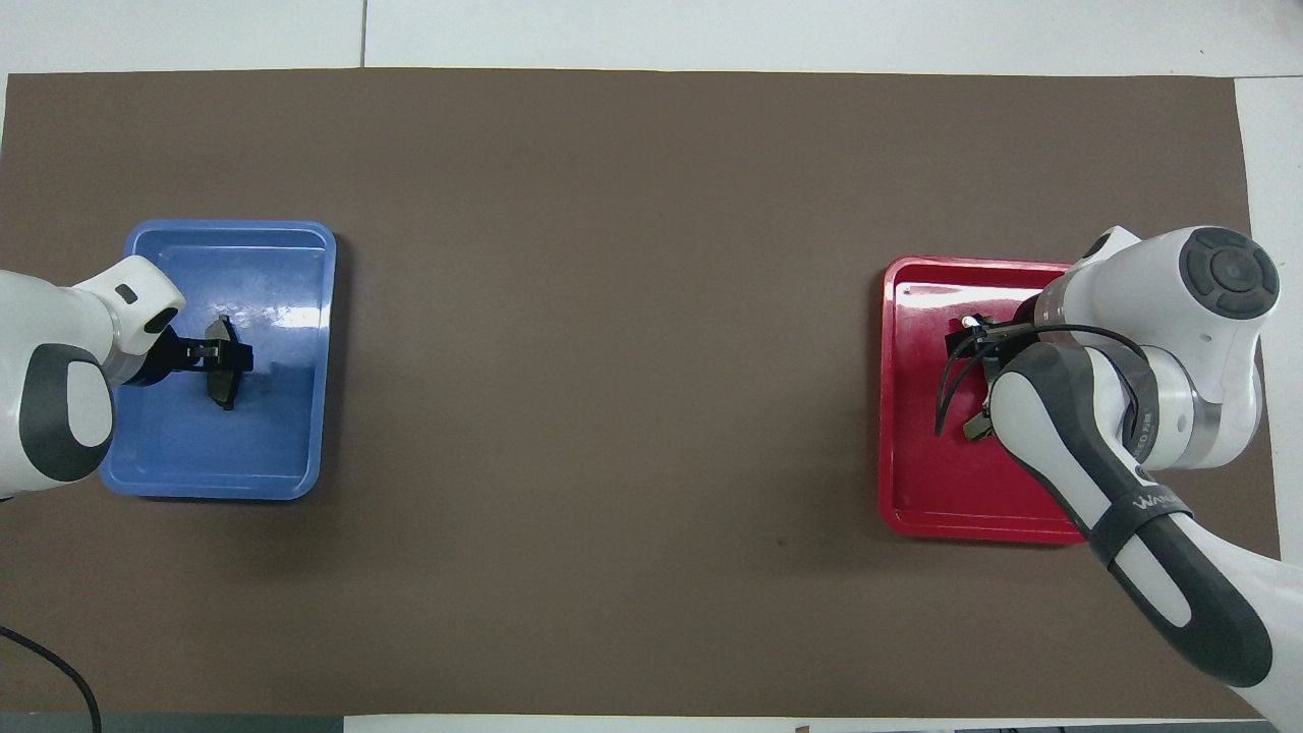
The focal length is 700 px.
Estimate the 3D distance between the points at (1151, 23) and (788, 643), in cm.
92.7
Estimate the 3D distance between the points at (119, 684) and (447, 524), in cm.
41.5
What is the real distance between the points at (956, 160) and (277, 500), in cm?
92.9
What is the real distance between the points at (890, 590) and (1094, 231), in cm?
51.8
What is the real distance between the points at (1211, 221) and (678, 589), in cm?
81.1
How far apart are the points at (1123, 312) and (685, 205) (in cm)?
50.0
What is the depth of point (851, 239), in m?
0.877
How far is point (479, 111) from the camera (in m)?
0.890
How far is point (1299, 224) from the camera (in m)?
0.875
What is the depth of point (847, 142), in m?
0.886
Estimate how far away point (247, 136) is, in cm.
89.1
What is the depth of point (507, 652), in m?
0.817
